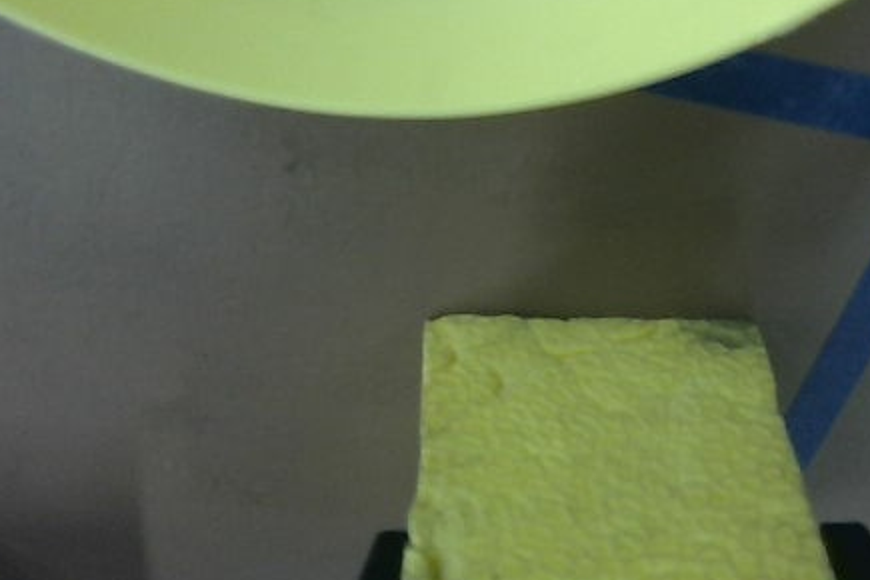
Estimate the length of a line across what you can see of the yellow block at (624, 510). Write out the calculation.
Actual span ≈ 5.7 cm
Endpoints: (411, 510), (811, 510)
Apparent span = 811 − 411 = 400 px
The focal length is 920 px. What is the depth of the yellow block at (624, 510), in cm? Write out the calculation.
Distance from the camera = focal length × actual span ÷ apparent span = 920 × 5.7 ÷ 400 = 13.1 cm
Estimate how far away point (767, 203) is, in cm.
15.2
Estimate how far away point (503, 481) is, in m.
0.133
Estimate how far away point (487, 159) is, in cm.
14.6
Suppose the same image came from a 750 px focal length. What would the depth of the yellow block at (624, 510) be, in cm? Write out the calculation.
Distance from the camera = focal length × actual span ÷ apparent span = 750 × 5.7 ÷ 400 = 10.7 cm
